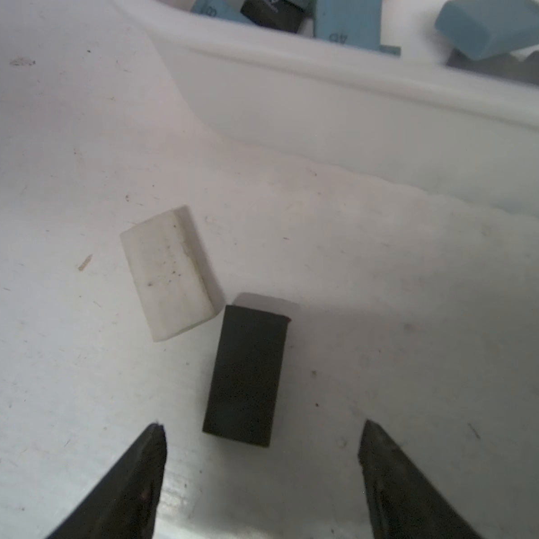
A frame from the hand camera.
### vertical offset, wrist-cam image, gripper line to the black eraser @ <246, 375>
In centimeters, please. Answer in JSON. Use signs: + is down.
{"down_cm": -0.5}

